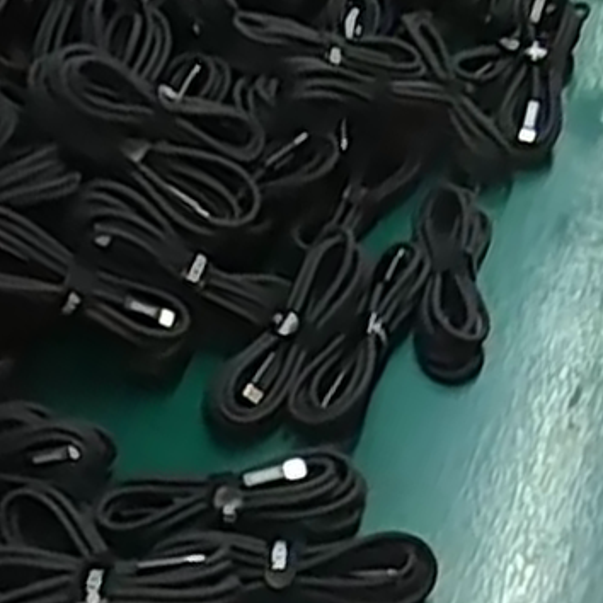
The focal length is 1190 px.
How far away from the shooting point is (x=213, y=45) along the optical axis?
0.61 meters

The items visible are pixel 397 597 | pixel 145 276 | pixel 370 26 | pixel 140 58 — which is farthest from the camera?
pixel 370 26

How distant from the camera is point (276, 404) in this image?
0.53 metres

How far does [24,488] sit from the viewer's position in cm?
49.6

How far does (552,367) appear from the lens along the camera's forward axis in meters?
0.55

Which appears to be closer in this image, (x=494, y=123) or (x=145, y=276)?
(x=145, y=276)

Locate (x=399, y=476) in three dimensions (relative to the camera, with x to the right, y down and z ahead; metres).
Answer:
(0.043, 0.077, 0.517)

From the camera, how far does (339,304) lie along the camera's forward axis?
0.55 metres

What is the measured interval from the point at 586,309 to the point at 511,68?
0.17 meters

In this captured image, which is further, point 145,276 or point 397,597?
point 145,276

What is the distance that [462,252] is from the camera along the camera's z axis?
1.915ft

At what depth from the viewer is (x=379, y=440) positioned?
1.763 ft

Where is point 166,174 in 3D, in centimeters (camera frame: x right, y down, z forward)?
(-6.2, -5.8, 56.0)

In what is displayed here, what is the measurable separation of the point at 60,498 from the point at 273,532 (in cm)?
8.8

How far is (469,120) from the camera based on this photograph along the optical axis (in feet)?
2.11

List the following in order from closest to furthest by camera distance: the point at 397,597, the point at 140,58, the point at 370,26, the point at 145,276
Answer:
the point at 397,597 < the point at 145,276 < the point at 140,58 < the point at 370,26

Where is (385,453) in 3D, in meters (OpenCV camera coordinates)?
(0.038, 0.069, 0.529)

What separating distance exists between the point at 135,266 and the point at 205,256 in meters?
0.03

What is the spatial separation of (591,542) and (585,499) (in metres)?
0.02

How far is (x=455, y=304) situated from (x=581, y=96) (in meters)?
0.20

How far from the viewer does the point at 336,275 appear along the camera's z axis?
55.8cm

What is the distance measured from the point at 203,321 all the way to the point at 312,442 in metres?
0.08
